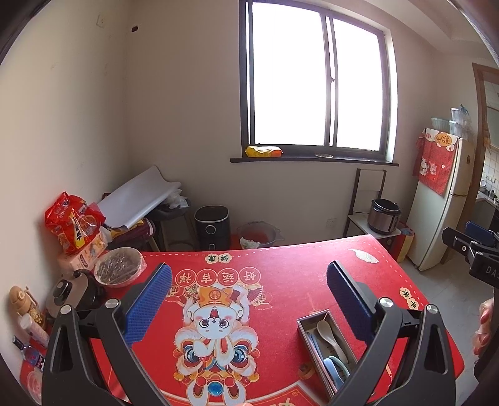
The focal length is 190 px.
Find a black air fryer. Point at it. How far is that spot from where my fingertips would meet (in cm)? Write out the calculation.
Where the fingertips would meet: at (247, 257), depth: about 13.1 cm
Black air fryer: at (212, 219), depth: about 123.5 cm
Forward = object depth - fingertip depth = 123.5 - 13.1 = 110.4 cm
Right of the fingertips: about -23.1 cm
Down from the fingertips: about 3.9 cm
Distance = sqrt(forward^2 + right^2 + down^2) = sqrt(110.4^2 + (-23.1)^2 + 3.9^2) = 112.9 cm
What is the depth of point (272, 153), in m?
1.288
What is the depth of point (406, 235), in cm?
139.2
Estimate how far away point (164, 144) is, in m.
1.203
